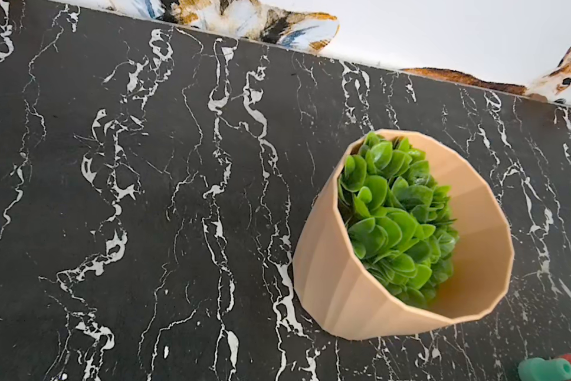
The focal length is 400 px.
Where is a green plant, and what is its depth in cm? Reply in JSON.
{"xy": [393, 201], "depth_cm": 25.0}
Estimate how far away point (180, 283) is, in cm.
32.9
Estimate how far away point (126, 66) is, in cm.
40.1
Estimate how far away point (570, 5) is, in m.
0.472
